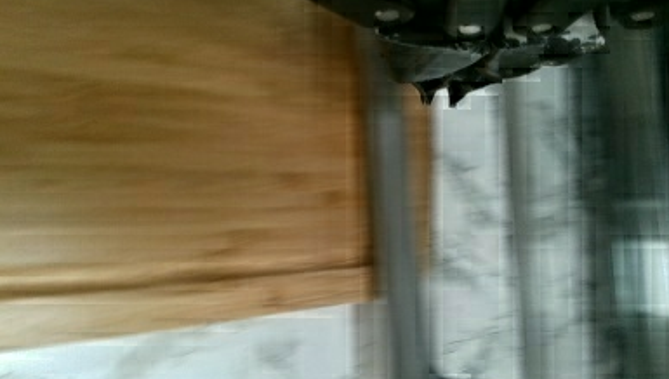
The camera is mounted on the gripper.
the point at (x=181, y=268) z distance from camera (millimeters): 185
the point at (x=589, y=317) z distance from camera (millimeters): 333
the point at (x=311, y=251) z distance from camera (millimeters): 212
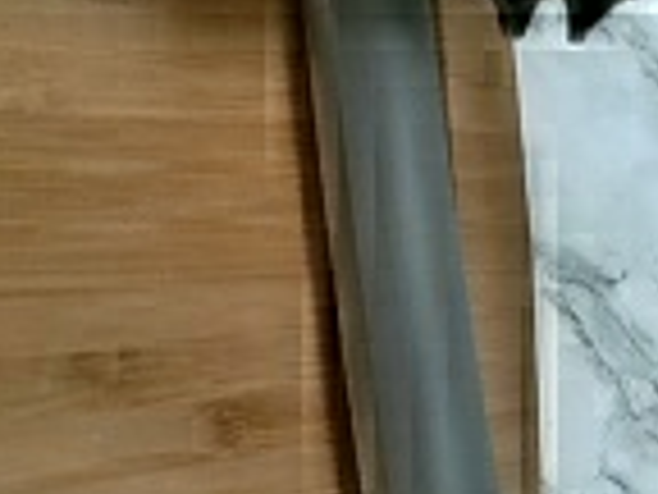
the point at (x=596, y=491) z distance from camera (millimeters): 248
the point at (x=89, y=281) z distance from camera (millimeters): 168
the point at (x=162, y=427) z distance from camera (millimeters): 171
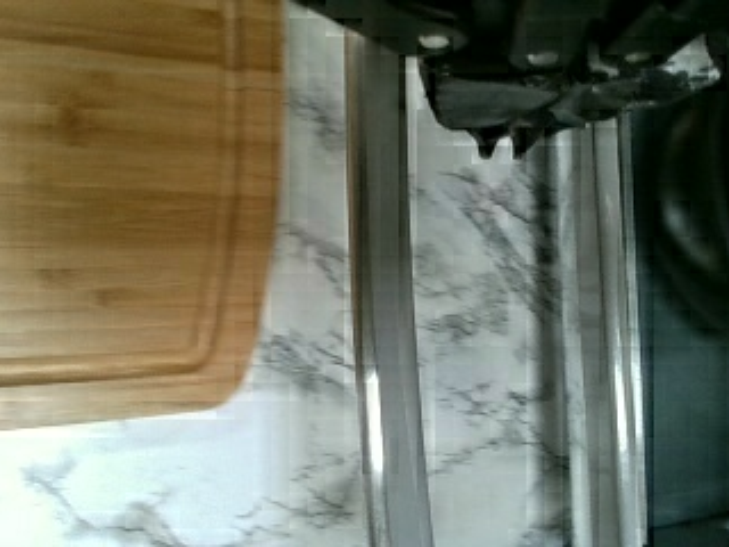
the point at (x=135, y=94) z distance from camera (millimeters): 264
the point at (x=226, y=354) z distance from camera (millimeters): 270
the point at (x=238, y=493) z distance from camera (millimeters): 287
